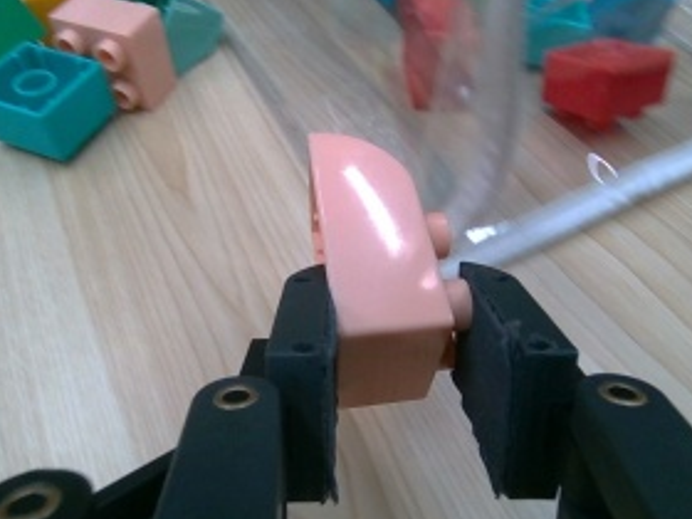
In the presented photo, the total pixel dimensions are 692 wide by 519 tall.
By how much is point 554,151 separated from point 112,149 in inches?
6.36

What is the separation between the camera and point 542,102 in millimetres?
218

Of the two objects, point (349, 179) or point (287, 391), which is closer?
point (287, 391)

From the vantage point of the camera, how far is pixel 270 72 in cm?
22.3

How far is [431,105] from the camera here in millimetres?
210

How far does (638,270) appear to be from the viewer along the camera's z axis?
6.66 inches

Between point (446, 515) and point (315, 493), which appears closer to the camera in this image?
point (315, 493)

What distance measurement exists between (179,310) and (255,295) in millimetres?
22

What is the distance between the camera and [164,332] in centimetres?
15.2

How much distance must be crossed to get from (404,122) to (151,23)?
97 millimetres

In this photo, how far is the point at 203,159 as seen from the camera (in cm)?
19.2

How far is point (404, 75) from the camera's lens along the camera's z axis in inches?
8.84

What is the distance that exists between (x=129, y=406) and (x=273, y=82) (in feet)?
0.45

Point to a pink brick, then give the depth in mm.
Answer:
[374,275], 81 mm

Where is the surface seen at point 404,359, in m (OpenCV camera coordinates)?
(0.009, 0.015, 0.083)

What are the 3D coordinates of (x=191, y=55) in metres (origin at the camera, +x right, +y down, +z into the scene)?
(-0.062, -0.082, 0.219)

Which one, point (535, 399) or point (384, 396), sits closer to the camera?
point (535, 399)

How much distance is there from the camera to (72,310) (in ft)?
0.51
